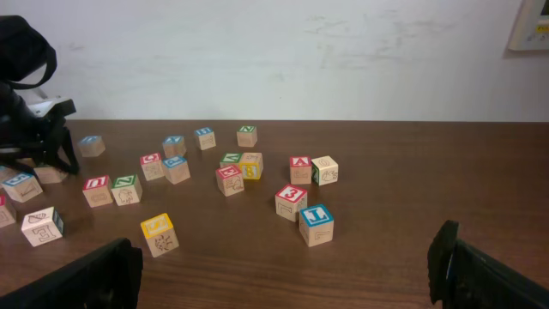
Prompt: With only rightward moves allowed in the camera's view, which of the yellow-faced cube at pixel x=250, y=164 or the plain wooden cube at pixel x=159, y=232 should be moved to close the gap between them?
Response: the plain wooden cube

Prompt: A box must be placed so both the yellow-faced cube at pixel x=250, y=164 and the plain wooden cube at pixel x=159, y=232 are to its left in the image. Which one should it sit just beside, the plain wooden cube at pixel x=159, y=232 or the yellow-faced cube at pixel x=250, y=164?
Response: the yellow-faced cube

